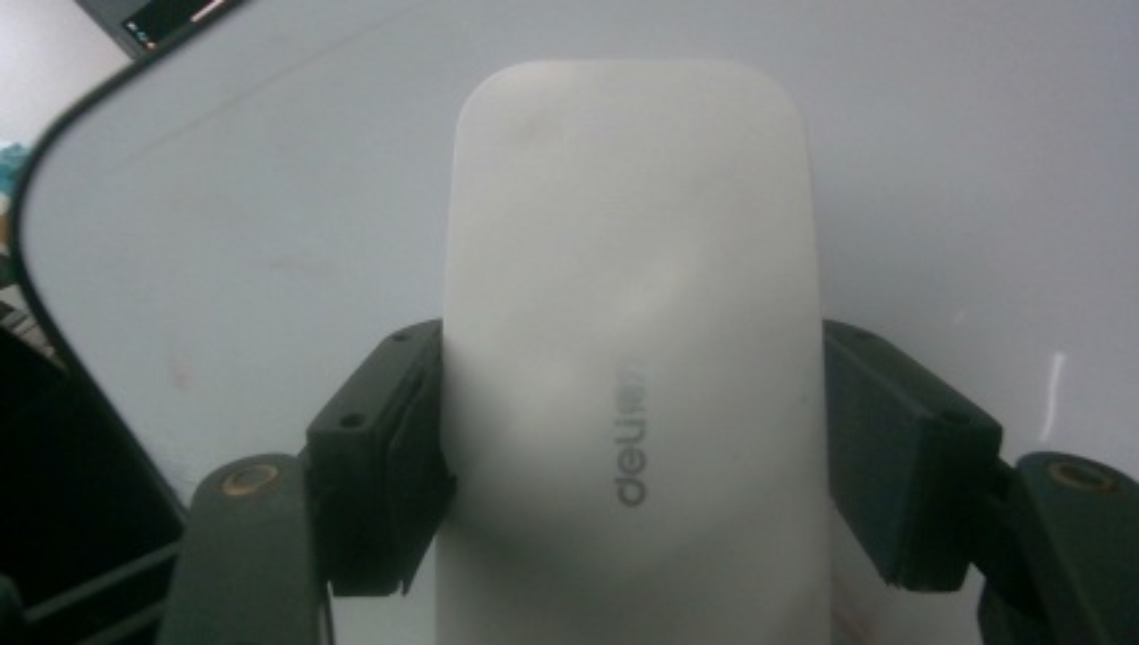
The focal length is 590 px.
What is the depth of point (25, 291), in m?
0.124
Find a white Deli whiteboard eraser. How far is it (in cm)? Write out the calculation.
Position in the image: (635, 530)
Edges: (444, 353), (820, 353)
Apparent size = 820 - 444 = 376 px
Real size ~ 5.9 cm
Depth = focal length * real size / apparent size = 590 * 5.9 / 376 = 9.3 cm
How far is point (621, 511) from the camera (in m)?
0.087
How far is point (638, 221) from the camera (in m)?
0.096
